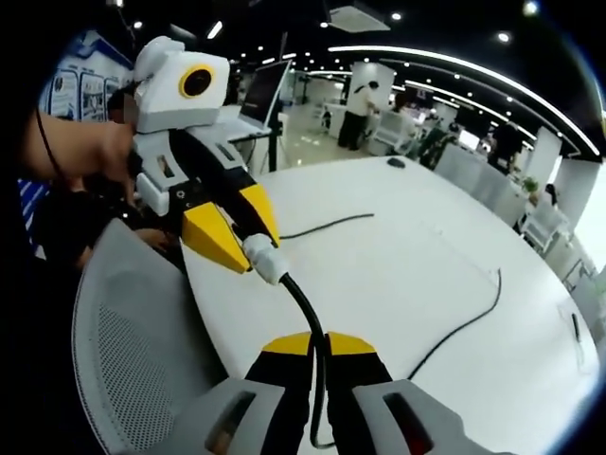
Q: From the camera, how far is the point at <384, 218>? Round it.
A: It's 52 cm away.
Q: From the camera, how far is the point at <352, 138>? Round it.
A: It's 340 cm away.
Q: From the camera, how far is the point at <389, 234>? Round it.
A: It's 47 cm away.
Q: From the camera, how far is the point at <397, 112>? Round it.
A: It's 243 cm away.
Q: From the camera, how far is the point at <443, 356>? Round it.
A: It's 23 cm away.
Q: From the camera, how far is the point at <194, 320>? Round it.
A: It's 26 cm away.
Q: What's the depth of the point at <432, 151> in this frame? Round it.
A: Its depth is about 211 cm.
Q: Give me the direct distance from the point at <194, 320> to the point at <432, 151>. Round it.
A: Around 284 cm.
